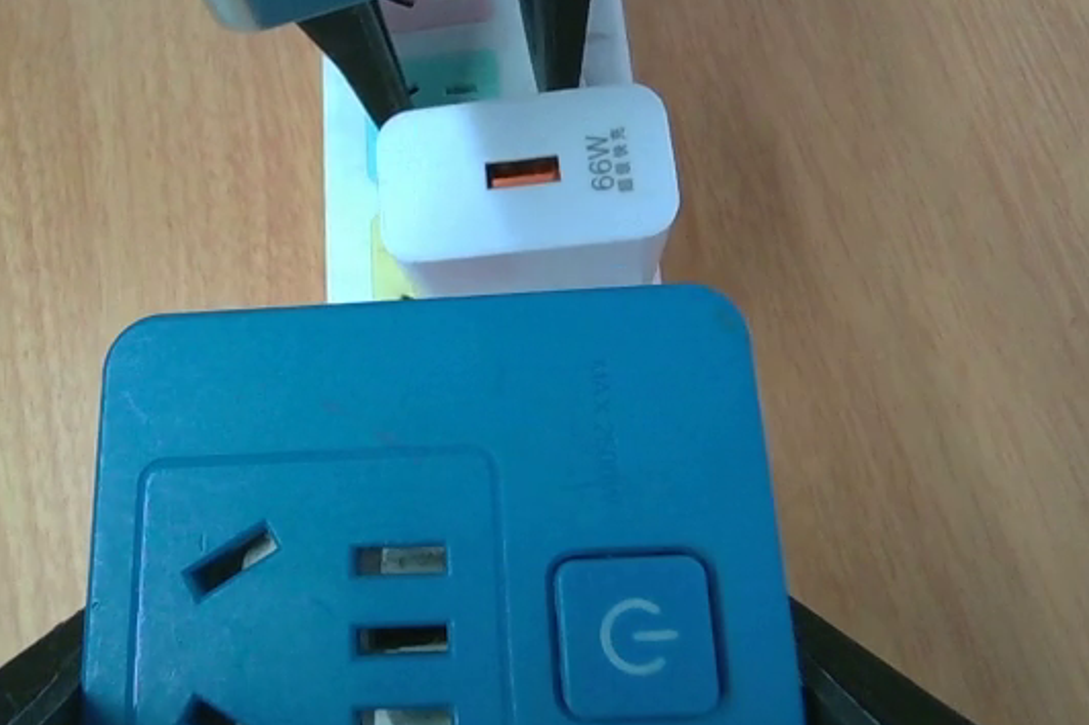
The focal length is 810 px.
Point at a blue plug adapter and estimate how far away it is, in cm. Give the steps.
Location: (434, 558)
Edge pixels: (93, 556), (778, 556)
Size in the image = 778 - 93 = 685 px
Actual size ≈ 5.8 cm
Distance from the camera = focal length · actual size / size in the image = 810 · 5.8 / 685 = 6.9 cm
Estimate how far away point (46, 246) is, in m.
0.239
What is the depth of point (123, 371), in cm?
7.4
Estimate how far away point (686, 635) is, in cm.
6.2
